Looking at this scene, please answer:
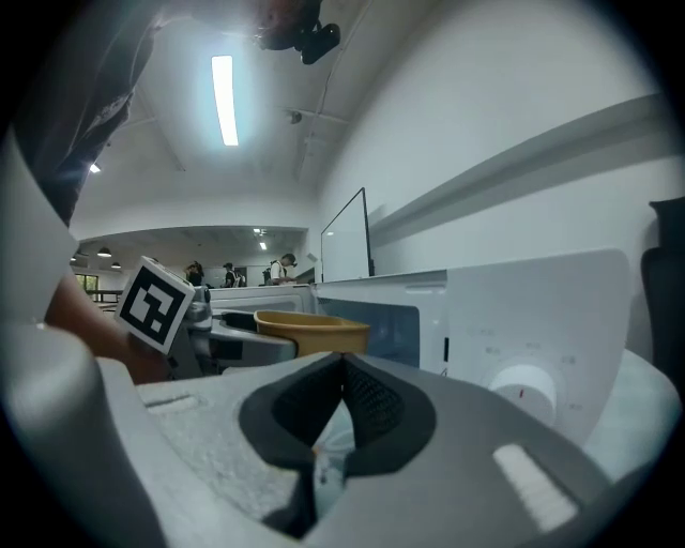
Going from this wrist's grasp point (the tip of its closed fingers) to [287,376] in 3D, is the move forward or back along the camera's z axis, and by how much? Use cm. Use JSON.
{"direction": "back", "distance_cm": 3.5}

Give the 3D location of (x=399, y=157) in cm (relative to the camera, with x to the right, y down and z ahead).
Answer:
(41.4, -84.6, 101.3)

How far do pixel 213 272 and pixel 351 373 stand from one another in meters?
5.916

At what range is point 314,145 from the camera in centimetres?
212.6

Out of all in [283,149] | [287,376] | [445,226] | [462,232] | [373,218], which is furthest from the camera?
[283,149]

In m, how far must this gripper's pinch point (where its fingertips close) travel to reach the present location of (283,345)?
0.065

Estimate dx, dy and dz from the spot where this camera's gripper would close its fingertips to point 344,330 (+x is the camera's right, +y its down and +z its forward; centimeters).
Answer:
(0.8, 1.2, 6.9)

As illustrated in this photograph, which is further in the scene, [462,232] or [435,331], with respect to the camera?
[462,232]

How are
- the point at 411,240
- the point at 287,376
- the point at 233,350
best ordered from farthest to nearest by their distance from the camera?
1. the point at 411,240
2. the point at 233,350
3. the point at 287,376

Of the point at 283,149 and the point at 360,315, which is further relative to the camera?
the point at 283,149

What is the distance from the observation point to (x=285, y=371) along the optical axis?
7.6cm

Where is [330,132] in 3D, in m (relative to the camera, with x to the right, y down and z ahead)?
(-0.194, -2.032, 1.906)

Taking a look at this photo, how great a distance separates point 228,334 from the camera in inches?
5.16

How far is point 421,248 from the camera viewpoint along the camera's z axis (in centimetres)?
108.2

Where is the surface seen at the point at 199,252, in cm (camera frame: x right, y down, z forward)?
(-471.1, -67.0, 424.9)

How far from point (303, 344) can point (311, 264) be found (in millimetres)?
3717

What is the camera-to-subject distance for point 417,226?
1093mm

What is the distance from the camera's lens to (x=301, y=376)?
74 mm

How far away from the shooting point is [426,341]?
13.8 centimetres

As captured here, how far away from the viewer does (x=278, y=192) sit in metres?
2.940

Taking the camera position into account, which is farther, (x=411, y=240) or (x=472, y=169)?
(x=411, y=240)

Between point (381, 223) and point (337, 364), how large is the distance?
4.480 ft

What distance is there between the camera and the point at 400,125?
94.6cm

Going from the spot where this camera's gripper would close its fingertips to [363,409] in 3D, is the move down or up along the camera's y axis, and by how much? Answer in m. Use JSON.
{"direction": "down", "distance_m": 0.027}

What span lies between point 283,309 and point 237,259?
5619mm

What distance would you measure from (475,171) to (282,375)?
1010 millimetres
